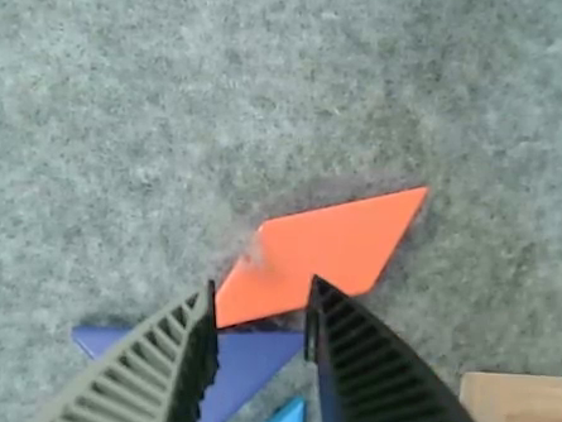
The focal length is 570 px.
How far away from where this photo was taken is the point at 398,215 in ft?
0.53

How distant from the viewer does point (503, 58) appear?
6.86 inches

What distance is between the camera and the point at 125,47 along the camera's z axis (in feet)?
0.53

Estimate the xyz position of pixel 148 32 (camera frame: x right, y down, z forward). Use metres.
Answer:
(-0.037, -0.050, 0.163)

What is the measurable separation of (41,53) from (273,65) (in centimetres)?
6.4

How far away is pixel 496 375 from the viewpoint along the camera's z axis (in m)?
0.16

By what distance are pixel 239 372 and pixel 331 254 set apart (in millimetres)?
41

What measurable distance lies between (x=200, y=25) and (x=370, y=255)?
0.08 metres

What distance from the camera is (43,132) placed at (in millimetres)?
158

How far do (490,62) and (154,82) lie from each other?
9.9 cm

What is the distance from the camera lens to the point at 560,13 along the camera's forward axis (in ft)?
0.58

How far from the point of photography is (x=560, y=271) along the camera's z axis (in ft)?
0.57

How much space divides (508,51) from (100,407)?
15.1cm

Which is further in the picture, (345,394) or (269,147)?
(269,147)

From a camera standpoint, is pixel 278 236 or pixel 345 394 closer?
pixel 345 394

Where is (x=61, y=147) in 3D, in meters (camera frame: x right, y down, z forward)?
(-0.061, -0.018, 0.158)

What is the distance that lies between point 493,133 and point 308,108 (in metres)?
0.06

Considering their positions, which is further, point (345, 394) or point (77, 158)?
point (77, 158)

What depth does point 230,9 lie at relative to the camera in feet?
0.54

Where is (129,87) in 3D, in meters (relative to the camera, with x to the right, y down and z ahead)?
(-0.043, -0.034, 0.162)

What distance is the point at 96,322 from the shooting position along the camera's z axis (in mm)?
158
